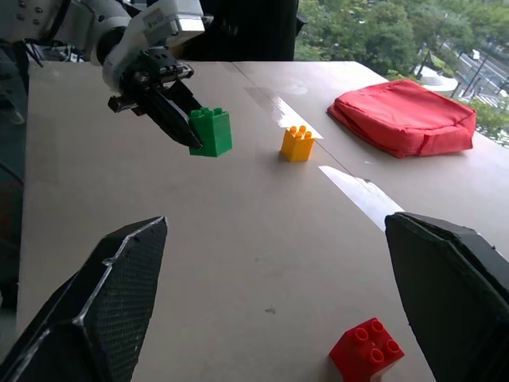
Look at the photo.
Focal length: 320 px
After a horizontal mirror of the image, is the yellow cube located at x=297, y=142 found to the right or left of the green cube located at x=211, y=125?
Answer:
left
If the yellow cube located at x=297, y=142 gets picked up only if it is not farther from the camera than the green cube located at x=211, y=125, does the yellow cube located at x=297, y=142 get picked up?
Answer:
no
Scanning this photo from top to bottom, which do you reach first, the yellow cube located at x=297, y=142 or the red cube located at x=367, y=350?
Answer:
the yellow cube
Which side of the green cube located at x=211, y=125 is the inner side, facing the red cube located at x=367, y=350, in the image, right or left?
Answer:
right
If this picture were rotated 90 degrees clockwise, which of the red cube located at x=367, y=350 or the yellow cube located at x=297, y=142 would be further left?
Answer:
the red cube
